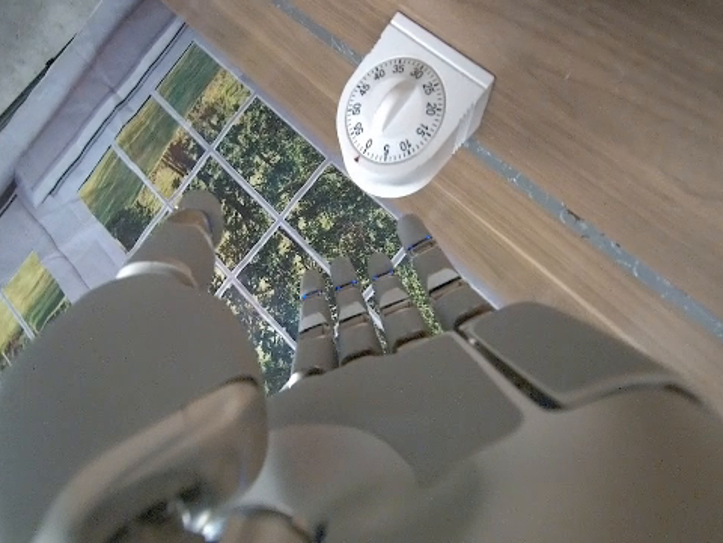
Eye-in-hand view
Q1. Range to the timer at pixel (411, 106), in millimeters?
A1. 225 mm.

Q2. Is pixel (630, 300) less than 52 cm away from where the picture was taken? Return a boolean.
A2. True

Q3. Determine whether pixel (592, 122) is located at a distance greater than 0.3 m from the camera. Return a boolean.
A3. False

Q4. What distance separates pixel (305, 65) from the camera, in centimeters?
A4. 42.7 cm.

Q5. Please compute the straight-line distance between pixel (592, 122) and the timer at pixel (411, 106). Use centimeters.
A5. 9.7 cm.

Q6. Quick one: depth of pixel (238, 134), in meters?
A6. 0.622 m.

